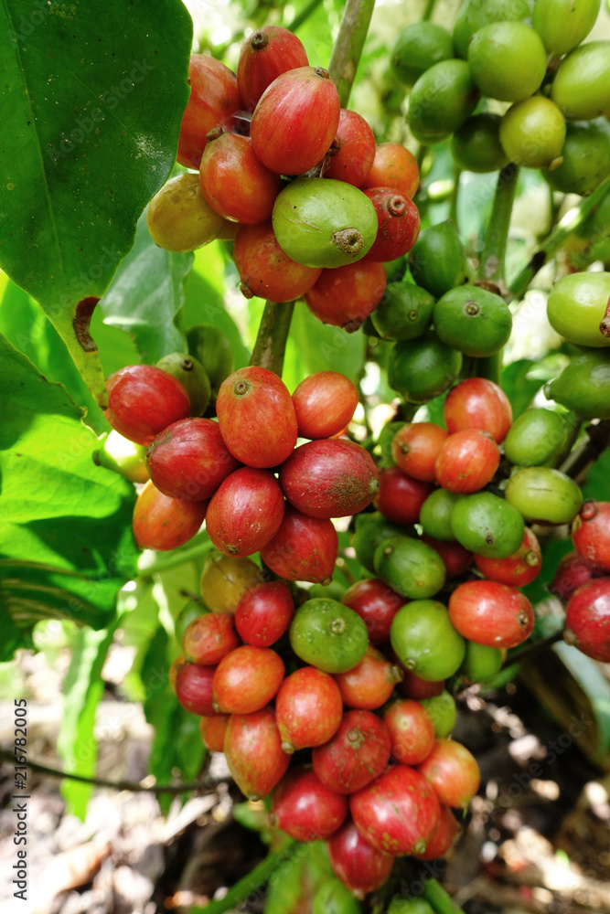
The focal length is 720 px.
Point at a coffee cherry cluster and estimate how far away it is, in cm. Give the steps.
Position in the image: (323, 717)
Endpoints: (202, 575), (441, 855)
Apparent size = √((441 - 202)² + (855 - 575)²) = 368 px
Real size ≈ 5.4 cm
Distance from the camera = focal length × real size / apparent size = 720 × 5.4 / 368 = 10.6 cm
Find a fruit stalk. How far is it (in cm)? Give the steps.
Position in the image: (498, 228)
Endpoints: (490, 281), (509, 164)
Apparent size = √((509 - 490)² + (281 - 164)²) = 119 px
Real size ≈ 2.0 cm
Distance from the camera = focal length × real size / apparent size = 720 × 2.0 / 119 = 12.1 cm
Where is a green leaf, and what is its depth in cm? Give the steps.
Position in the image: (81, 715)
Endpoints: (72, 813), (90, 631)
Apparent size = √((90 - 72)² + (813 - 631)²) = 183 px
Real size ≈ 4.0 cm
Distance from the camera = focal length × real size / apparent size = 720 × 4.0 / 183 = 15.7 cm
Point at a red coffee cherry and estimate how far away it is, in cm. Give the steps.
Position in the image: (206, 106)
Endpoints: (188, 167), (219, 60)
Apparent size = √((219 - 188)² + (167 - 60)²) = 111 px
Real size ≈ 1.4 cm
Distance from the camera = focal length × real size / apparent size = 720 × 1.4 / 111 = 9.1 cm
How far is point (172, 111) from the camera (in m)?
0.084
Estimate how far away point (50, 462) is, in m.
0.109
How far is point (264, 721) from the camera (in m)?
0.104
